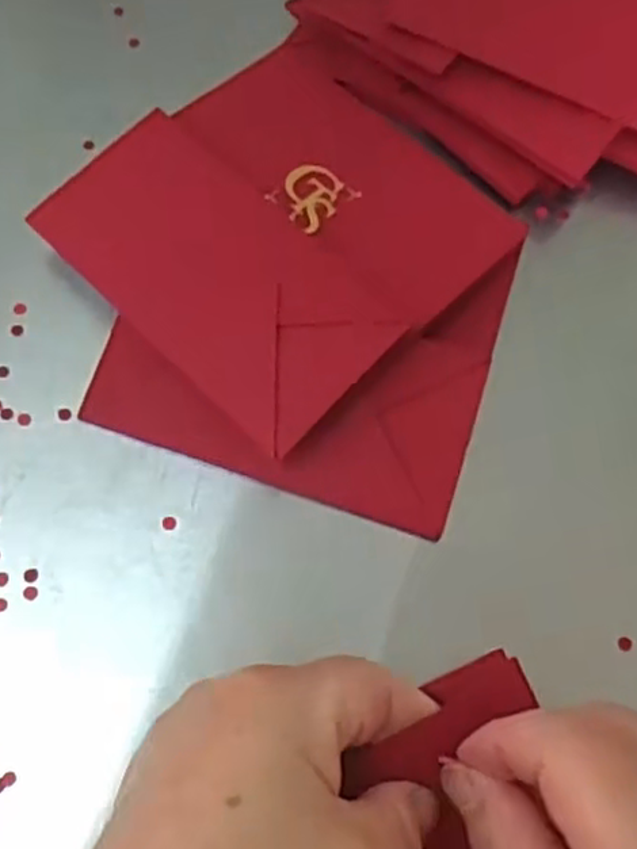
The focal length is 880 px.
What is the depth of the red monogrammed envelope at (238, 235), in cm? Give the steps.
Opposite edges: (154, 111), (394, 347)
Real span ≈ 13.1 cm
Apparent span = sqrt((394 - 154)^2 + (347 - 111)^2) = 337 px
Distance = focal length * real span / apparent span = 880 * 13.1 / 337 = 34.2 cm
